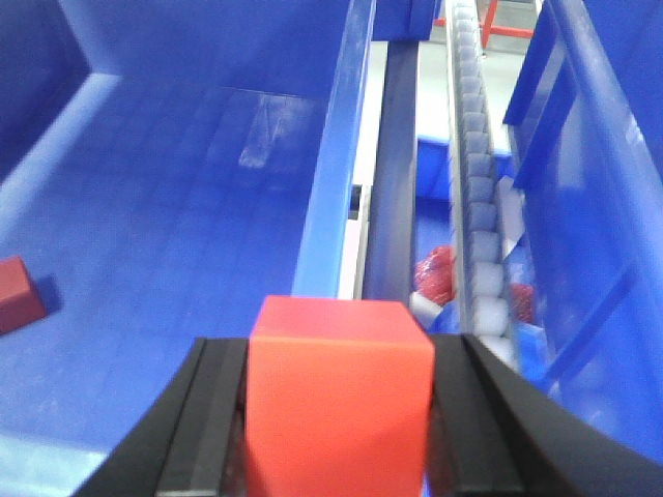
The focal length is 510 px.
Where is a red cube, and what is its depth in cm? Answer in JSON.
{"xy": [22, 308], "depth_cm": 36.4}
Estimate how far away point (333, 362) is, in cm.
8.8
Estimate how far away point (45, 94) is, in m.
0.545
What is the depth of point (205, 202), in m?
0.469
